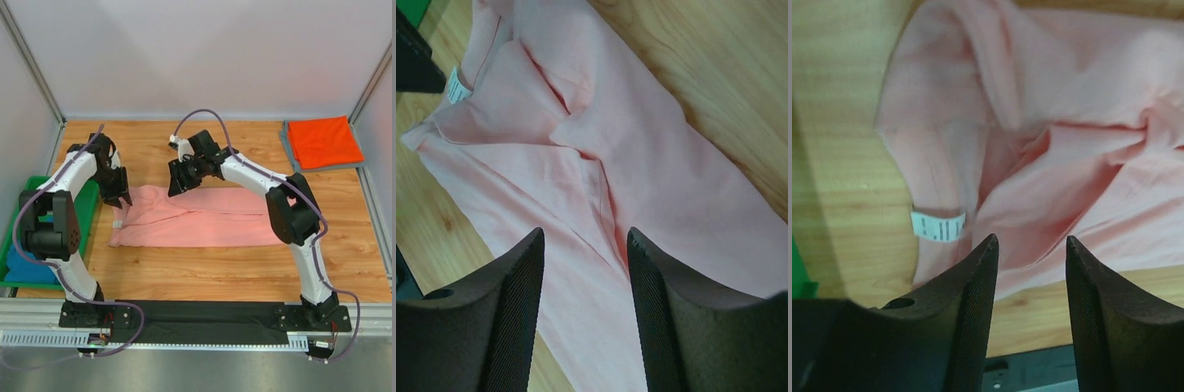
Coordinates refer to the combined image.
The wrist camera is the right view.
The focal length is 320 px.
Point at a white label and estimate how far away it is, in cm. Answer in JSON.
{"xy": [939, 227], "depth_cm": 20.6}
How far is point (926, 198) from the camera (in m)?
0.20
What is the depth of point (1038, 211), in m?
0.21
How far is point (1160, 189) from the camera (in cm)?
22.3
